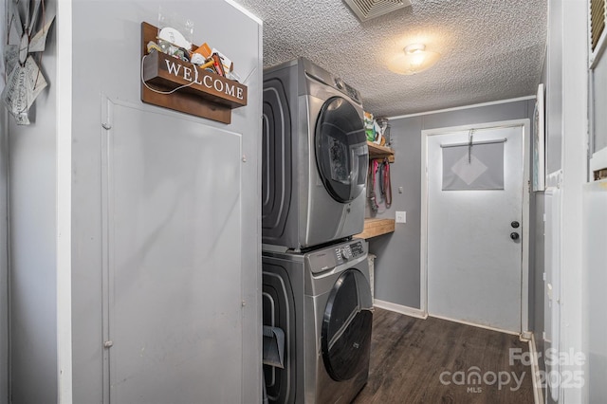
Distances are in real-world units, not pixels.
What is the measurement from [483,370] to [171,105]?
2.73 metres

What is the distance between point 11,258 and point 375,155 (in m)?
3.05

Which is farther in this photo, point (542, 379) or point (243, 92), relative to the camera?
point (542, 379)

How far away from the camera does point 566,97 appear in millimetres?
796

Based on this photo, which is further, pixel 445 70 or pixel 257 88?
pixel 445 70

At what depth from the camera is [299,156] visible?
4.93ft

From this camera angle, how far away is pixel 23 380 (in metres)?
1.00

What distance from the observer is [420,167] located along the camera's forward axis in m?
3.25

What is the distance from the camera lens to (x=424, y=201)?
10.6ft

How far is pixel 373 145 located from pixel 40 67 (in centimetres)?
251

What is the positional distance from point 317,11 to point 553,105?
3.63 feet

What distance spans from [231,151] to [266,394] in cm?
132

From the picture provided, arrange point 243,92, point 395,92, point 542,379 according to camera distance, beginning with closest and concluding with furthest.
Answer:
point 243,92 < point 542,379 < point 395,92

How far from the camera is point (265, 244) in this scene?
5.45 feet

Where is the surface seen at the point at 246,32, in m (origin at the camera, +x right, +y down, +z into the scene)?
(-0.26, -0.78, 1.35)

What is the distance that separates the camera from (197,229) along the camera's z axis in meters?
1.11

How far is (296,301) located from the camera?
1510 millimetres

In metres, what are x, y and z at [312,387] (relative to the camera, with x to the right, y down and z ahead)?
(0.04, 0.92, 1.47)

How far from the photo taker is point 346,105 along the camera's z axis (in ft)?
5.81

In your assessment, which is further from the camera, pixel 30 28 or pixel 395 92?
pixel 395 92

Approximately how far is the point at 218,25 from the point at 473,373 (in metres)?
2.78

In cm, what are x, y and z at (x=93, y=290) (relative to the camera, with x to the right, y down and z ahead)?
(-59, 25, 83)

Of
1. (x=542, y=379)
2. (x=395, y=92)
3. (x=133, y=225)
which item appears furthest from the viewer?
(x=395, y=92)
